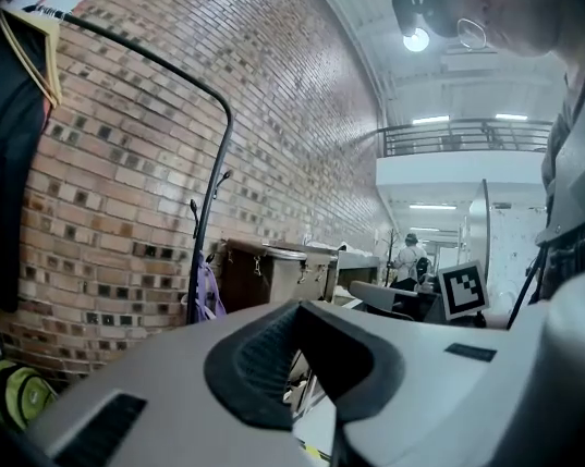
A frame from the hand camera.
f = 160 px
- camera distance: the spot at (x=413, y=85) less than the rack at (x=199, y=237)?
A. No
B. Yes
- A. No
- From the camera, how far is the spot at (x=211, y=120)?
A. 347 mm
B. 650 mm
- B. 650 mm
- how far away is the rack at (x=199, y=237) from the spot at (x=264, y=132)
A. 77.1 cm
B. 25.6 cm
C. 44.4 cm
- A. 77.1 cm
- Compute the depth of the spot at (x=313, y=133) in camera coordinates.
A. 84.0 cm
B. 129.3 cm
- B. 129.3 cm
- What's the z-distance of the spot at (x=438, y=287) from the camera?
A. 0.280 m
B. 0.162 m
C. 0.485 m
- B. 0.162 m
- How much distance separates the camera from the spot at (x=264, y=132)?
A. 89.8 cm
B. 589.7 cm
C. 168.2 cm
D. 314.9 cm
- A. 89.8 cm
